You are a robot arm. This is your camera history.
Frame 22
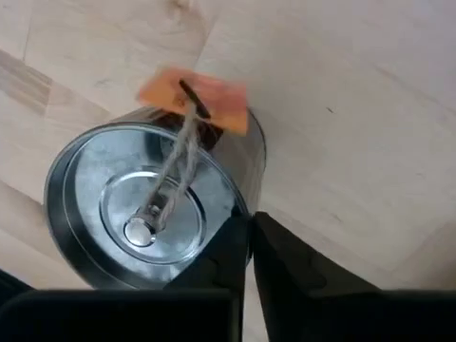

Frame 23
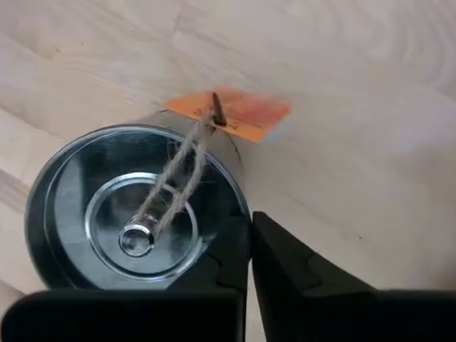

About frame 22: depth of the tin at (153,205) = 3.9 inches
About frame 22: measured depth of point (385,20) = 4.9 inches
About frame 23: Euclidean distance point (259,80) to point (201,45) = 1.6 inches
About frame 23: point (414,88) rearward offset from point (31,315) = 5.4 inches
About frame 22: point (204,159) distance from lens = 3.7 inches
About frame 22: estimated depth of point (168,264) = 4.3 inches
